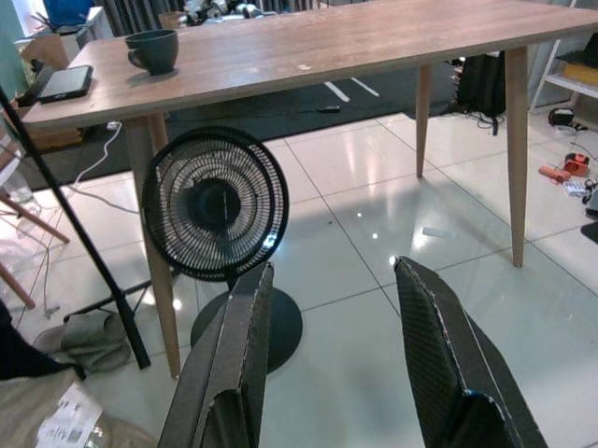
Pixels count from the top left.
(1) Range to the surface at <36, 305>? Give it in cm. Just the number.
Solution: 112.6
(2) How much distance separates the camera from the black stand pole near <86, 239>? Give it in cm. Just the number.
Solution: 89.8
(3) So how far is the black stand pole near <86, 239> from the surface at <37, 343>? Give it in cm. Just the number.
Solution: 34.7
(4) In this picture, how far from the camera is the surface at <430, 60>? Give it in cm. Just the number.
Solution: 68.7
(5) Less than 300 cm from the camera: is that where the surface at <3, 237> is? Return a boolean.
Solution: True
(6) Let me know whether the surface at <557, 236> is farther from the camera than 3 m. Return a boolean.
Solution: False
